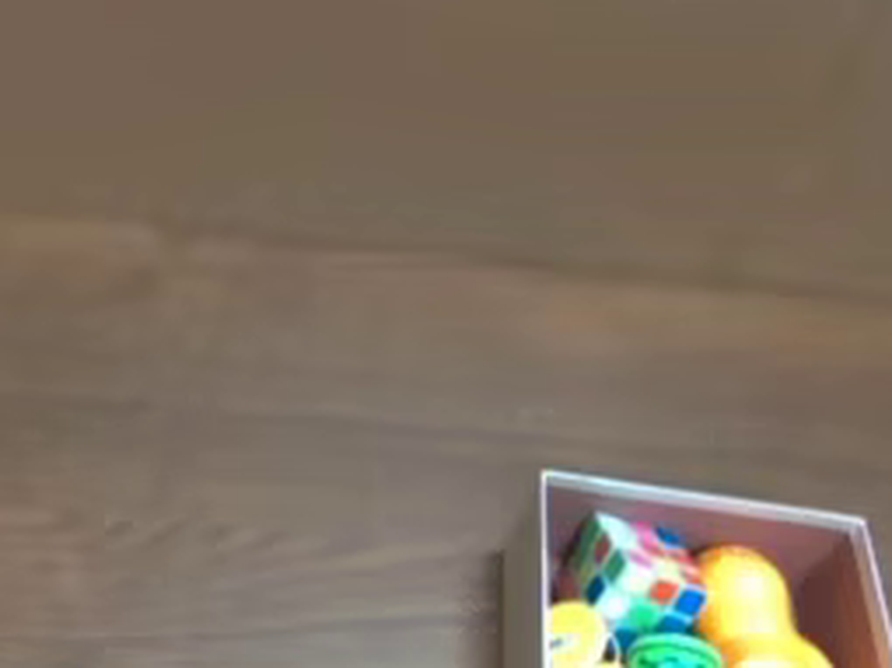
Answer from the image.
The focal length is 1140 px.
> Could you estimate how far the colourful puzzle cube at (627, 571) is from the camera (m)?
0.620
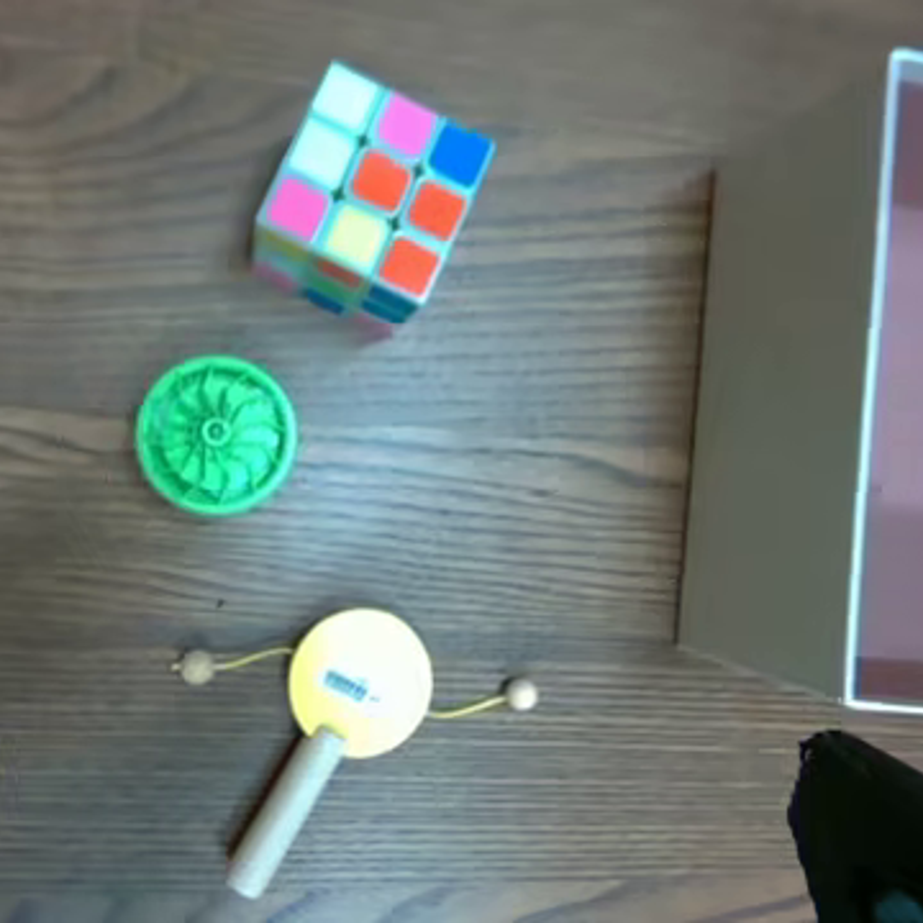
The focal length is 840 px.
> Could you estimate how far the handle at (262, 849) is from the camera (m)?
0.271
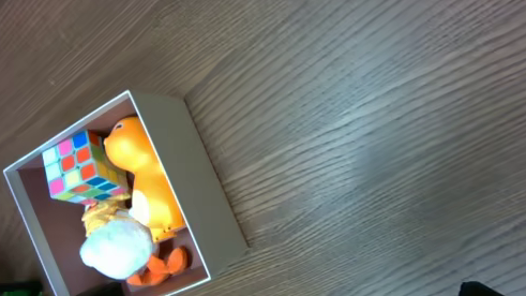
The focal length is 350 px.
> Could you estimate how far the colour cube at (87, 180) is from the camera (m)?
0.362
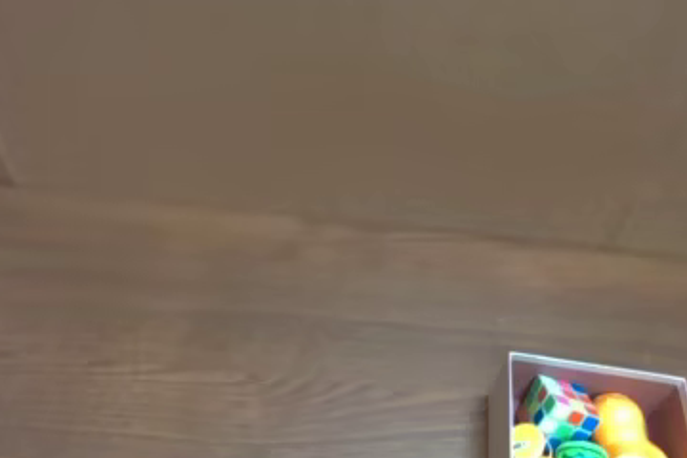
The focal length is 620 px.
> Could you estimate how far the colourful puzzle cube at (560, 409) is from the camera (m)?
0.620
